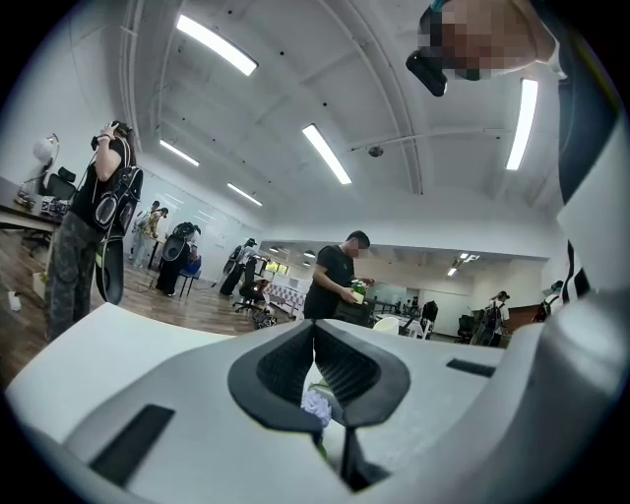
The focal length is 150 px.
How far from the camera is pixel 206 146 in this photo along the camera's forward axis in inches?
127.66

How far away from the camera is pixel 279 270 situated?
6.120m

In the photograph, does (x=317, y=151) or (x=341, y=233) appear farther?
(x=341, y=233)

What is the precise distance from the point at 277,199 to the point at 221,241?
259.8cm

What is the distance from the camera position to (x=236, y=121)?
2.493 meters

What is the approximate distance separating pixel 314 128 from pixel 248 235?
185.24 inches

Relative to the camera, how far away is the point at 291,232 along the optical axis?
5038 mm

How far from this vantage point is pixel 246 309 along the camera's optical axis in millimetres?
3111

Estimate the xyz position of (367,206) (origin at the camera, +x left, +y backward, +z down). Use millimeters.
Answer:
(-1369, -3604, -1116)

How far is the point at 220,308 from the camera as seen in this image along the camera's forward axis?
2.637 m

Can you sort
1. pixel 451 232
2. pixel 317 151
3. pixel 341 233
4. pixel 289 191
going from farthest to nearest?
pixel 289 191 > pixel 341 233 > pixel 317 151 > pixel 451 232

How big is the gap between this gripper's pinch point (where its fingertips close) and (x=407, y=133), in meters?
2.893

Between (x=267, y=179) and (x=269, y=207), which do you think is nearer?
(x=267, y=179)

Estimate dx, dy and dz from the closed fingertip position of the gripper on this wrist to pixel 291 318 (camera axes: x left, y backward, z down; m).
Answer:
(0.588, -3.529, 1.739)

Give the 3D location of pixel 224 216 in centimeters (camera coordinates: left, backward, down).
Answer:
(315.2, -473.2, -119.1)

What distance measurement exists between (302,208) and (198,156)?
4.017 metres

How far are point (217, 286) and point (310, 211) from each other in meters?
3.890

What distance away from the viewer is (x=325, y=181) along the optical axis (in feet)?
12.907

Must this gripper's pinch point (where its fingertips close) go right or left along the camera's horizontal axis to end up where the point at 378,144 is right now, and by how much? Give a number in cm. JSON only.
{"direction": "right", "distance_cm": 90.6}

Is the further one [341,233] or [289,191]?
[289,191]

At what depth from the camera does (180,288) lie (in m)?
2.562

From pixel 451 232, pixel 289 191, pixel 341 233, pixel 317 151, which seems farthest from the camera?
pixel 289 191

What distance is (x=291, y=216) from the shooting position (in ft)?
17.461

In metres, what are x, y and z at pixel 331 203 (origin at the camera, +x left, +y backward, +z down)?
(-0.519, -4.397, -1.419)

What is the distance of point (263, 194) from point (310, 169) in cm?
254.4

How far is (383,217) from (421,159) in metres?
1.488

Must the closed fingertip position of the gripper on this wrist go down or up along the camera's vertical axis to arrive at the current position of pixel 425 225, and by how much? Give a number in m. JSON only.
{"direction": "up", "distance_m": 0.546}
